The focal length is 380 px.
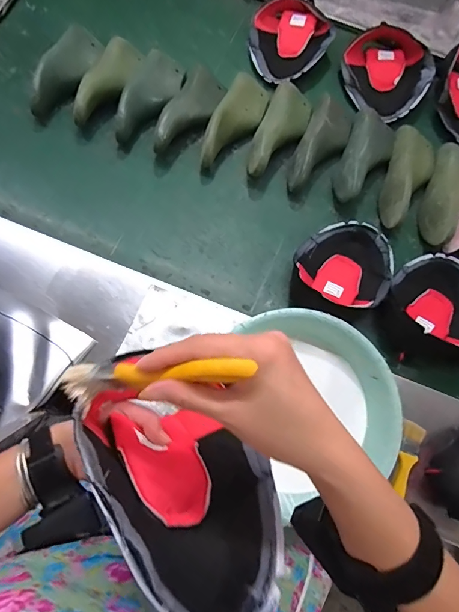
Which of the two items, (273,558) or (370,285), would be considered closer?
(273,558)

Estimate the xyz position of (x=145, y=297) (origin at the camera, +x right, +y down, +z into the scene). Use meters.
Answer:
(-0.162, -0.016, 0.730)

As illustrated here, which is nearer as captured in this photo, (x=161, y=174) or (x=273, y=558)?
(x=273, y=558)

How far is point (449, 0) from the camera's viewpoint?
0.93 m

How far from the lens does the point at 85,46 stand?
34.18 inches

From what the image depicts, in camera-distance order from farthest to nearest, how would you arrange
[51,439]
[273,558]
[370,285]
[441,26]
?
[441,26]
[370,285]
[51,439]
[273,558]

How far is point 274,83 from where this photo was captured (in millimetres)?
879

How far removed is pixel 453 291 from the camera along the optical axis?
0.76 m

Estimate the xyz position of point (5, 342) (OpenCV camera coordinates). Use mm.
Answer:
(-393, 65, 668)

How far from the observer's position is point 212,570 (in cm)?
29.8

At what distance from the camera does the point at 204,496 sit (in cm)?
32.5

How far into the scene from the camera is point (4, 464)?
34.9 centimetres

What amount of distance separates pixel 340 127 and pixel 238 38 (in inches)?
13.88

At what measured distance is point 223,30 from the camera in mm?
942

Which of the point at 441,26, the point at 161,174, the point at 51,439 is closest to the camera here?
the point at 51,439

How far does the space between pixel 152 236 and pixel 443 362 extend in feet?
2.03

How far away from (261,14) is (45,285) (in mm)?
799

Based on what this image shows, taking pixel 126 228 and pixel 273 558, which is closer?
pixel 273 558

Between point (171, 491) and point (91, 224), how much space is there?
0.62 m

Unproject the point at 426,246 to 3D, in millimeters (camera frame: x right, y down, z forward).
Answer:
(408, -124, 787)

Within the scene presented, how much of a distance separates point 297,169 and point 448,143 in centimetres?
34.3

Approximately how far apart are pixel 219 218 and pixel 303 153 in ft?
0.70

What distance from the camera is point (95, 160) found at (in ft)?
2.77
